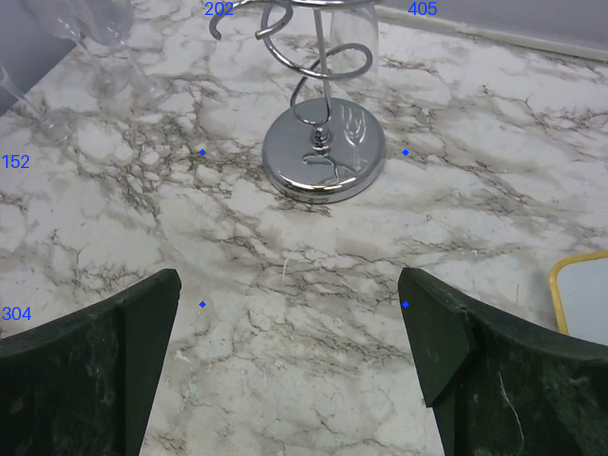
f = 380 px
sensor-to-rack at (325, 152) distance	426 mm
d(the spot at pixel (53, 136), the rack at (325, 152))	405 mm
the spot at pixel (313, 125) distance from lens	416 mm
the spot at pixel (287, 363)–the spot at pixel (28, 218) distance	385 mm
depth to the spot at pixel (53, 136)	535 mm
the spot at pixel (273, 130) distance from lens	453 mm
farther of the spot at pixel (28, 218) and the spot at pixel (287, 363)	the spot at pixel (28, 218)
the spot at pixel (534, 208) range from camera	383 mm
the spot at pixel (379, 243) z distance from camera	389 mm
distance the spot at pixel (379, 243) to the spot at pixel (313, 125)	149 mm
